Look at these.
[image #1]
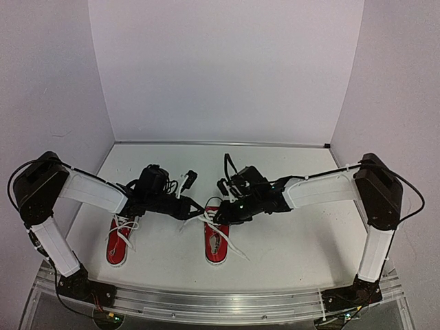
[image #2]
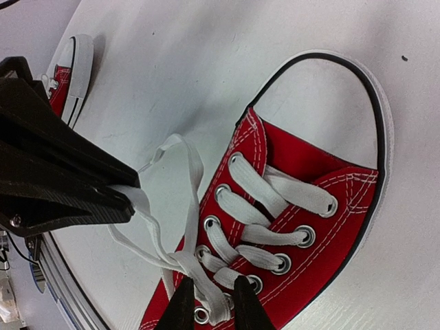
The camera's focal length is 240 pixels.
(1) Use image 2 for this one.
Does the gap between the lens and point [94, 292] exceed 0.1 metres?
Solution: yes
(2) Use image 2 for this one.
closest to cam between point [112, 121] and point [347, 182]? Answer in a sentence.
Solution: Of point [112, 121] and point [347, 182], the lower depth value goes to point [347, 182].
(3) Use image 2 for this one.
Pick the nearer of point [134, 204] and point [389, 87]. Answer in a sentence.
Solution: For point [134, 204] versus point [389, 87], closer to the camera is point [134, 204].
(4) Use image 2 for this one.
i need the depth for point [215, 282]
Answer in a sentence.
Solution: The distance between the lens and point [215, 282] is 0.103 metres.
